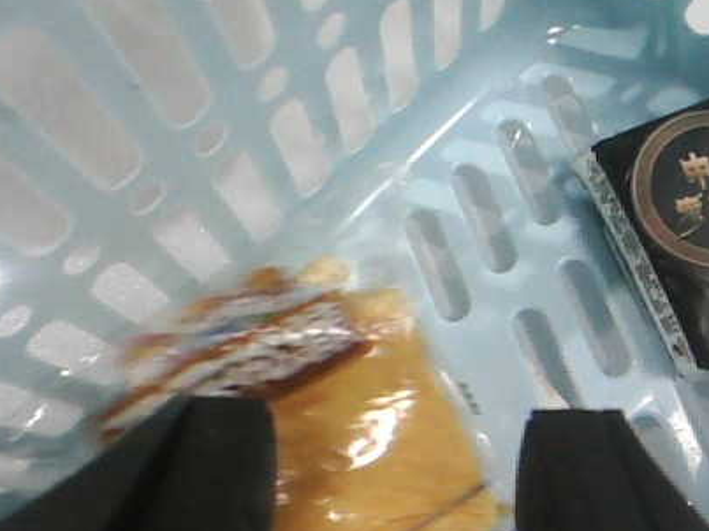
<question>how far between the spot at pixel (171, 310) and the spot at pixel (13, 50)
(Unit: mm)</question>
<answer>My estimate is 117 millimeters.</answer>
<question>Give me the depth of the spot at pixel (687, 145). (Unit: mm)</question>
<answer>Looks like 249 millimeters.</answer>
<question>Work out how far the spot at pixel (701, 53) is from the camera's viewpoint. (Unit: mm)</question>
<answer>The depth is 269 millimeters.</answer>
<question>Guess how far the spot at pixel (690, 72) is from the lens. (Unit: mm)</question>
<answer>It's about 277 millimeters away.</answer>
